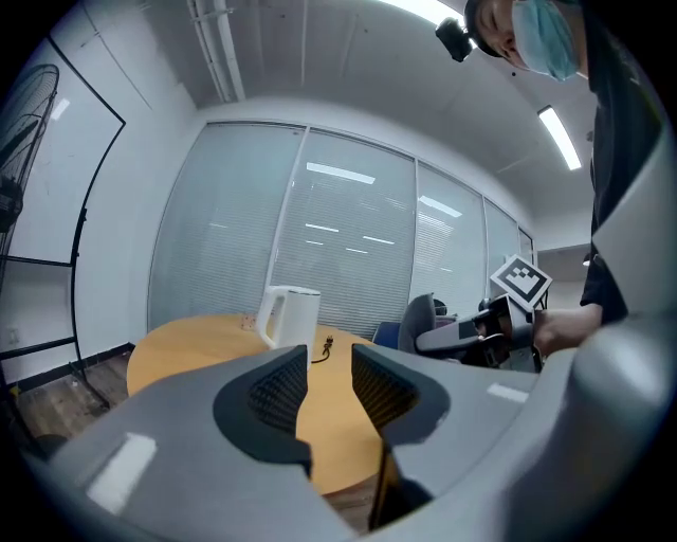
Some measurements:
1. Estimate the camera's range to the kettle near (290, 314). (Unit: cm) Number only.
43.3
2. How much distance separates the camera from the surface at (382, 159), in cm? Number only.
128.0
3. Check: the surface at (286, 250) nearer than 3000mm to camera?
Yes.
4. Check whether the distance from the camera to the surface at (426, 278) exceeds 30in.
Yes.
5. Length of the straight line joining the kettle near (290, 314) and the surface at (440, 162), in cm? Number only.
210.0
